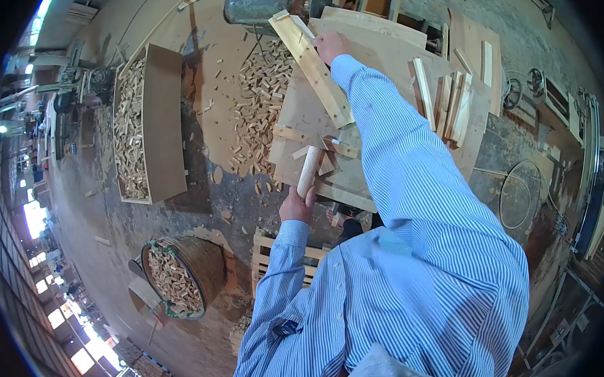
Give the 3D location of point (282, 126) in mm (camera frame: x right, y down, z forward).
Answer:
(-57, -177, 582)

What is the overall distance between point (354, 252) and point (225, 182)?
1.44 meters

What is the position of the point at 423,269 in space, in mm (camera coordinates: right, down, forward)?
(138, 92, 196)

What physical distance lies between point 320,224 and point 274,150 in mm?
1038

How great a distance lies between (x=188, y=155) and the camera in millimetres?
1694

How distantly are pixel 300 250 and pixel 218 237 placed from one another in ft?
4.99

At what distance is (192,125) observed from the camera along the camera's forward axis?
5.310ft

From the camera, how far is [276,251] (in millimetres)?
533

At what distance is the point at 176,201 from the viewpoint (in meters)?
1.87

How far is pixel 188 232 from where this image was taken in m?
1.86

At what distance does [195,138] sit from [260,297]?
1.64 meters

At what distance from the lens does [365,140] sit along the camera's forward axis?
0.35 metres

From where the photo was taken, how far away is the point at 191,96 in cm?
155.3

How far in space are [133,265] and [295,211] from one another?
8.446 feet

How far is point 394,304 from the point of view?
0.19 metres

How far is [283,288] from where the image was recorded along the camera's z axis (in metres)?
0.43

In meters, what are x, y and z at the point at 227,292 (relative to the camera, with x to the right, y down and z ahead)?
(-0.816, 1.136, 1.987)
